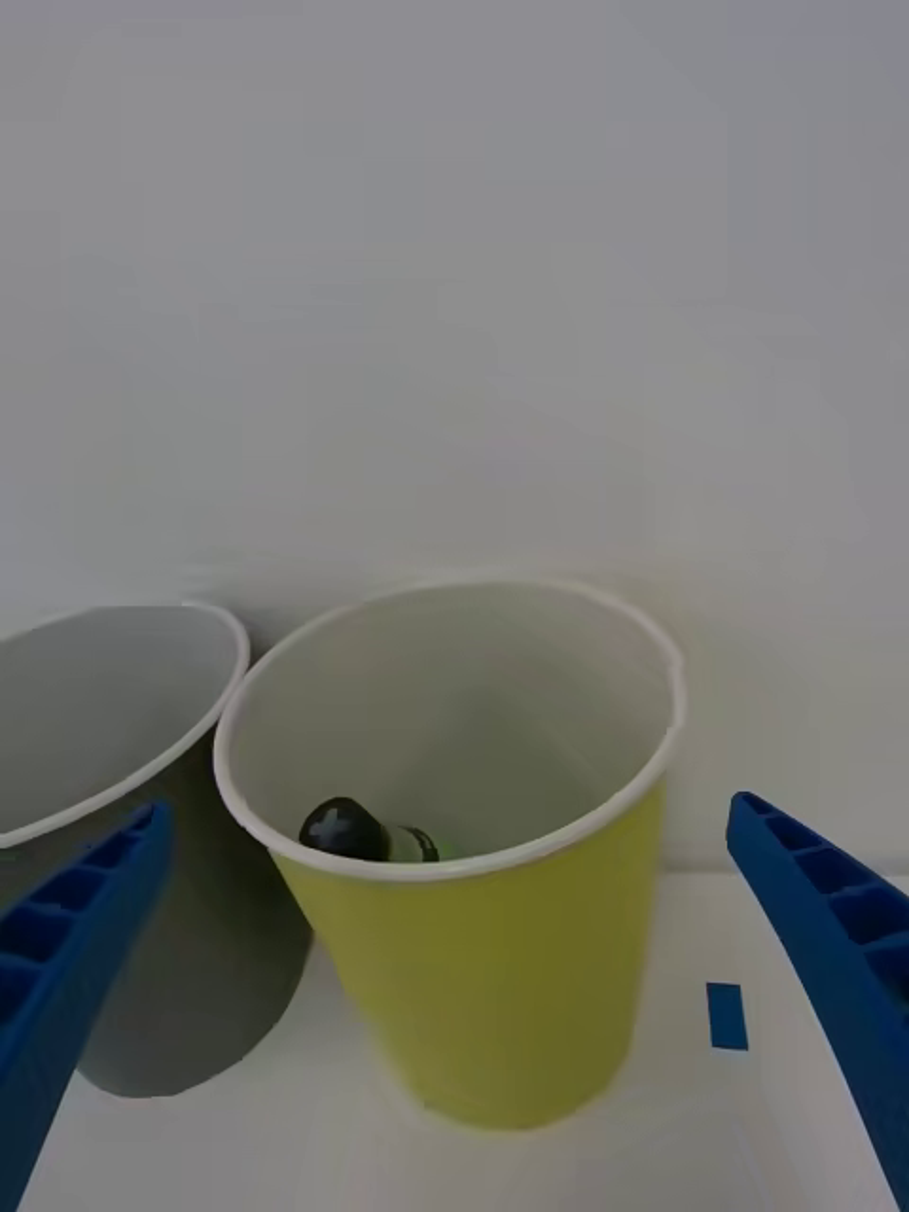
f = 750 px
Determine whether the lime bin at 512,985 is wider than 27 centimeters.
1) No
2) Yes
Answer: 1) No
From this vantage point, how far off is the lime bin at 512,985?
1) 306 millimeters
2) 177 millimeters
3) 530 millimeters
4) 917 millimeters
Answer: 1) 306 millimeters
